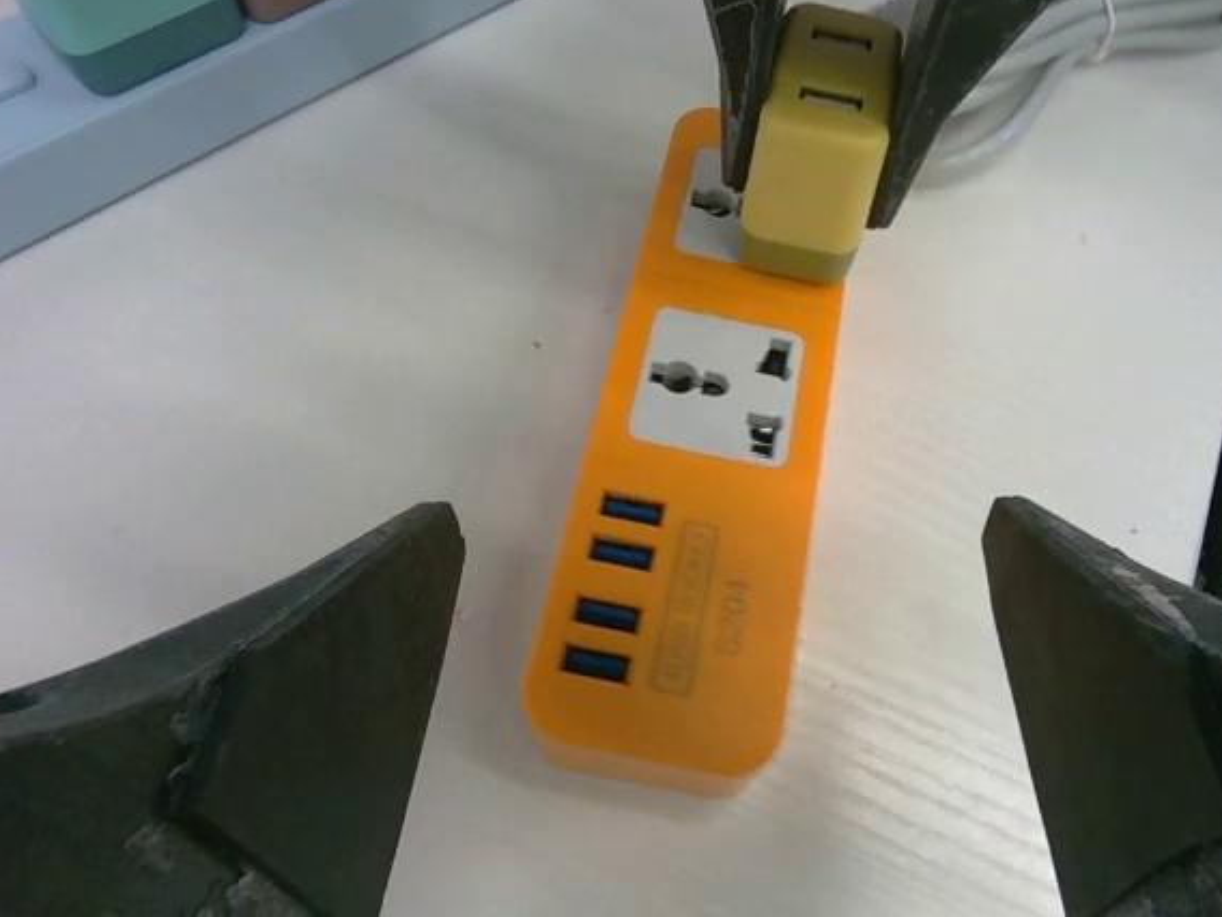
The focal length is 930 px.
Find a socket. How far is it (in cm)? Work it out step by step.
Location: (665, 636)
Opposite edges: (591, 426), (819, 484)
Size in the image = √((819 - 591)² + (484 - 426)²) = 235 px
Actual size ≈ 4.7 cm
Depth = focal length · actual size / size in the image = 930 · 4.7 / 235 = 18.6 cm
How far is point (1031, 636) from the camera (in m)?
0.128
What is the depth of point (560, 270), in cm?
24.6
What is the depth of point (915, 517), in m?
0.224
